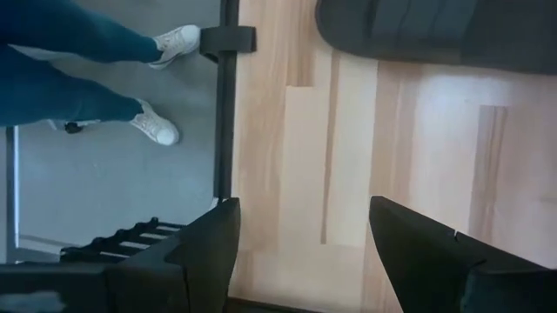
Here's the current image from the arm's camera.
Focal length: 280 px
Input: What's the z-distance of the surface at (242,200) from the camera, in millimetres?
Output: I'd estimate 304 millimetres.
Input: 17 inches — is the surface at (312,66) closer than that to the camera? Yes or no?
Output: yes
